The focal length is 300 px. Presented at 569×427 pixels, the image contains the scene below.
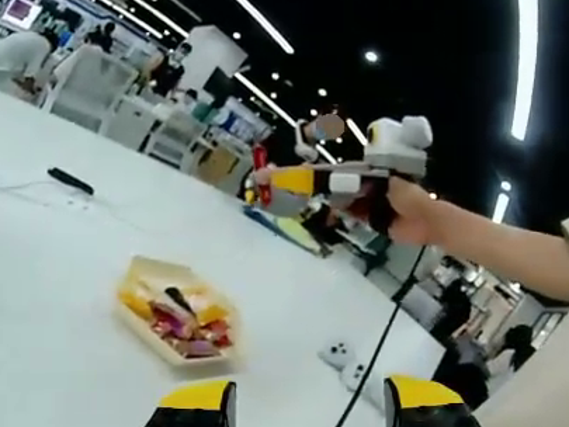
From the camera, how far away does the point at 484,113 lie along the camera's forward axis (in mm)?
2758

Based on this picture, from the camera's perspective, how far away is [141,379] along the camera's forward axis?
258 mm

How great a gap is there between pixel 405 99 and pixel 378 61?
71.7cm

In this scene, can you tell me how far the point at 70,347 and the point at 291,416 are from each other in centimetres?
29.8

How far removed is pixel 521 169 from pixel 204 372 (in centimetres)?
411.1

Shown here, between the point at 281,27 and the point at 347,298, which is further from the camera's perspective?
the point at 281,27

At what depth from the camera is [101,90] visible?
5.036ft

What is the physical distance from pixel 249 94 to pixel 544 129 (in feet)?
15.927

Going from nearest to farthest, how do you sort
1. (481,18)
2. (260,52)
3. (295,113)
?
(481,18)
(260,52)
(295,113)

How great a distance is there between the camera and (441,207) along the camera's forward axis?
0.317 metres

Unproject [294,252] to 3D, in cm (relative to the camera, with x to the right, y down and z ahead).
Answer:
(4.1, 16.1, 124.0)

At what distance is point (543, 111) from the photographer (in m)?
1.922

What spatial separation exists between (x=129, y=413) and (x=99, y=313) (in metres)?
0.137

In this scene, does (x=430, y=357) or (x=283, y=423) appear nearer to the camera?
(x=283, y=423)

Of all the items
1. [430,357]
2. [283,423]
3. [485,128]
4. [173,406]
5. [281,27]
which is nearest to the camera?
[173,406]

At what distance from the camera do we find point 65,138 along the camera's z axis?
2.214ft

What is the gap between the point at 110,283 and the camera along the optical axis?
363mm

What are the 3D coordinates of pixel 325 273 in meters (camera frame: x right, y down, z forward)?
(0.174, 0.256, 1.255)

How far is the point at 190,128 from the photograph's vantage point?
2992 millimetres

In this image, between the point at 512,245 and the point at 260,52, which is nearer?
the point at 512,245

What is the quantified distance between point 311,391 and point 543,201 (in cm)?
427.4

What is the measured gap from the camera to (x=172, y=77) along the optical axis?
142.57 inches

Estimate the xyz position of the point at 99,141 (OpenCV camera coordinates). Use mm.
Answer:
(-638, -261, 863)
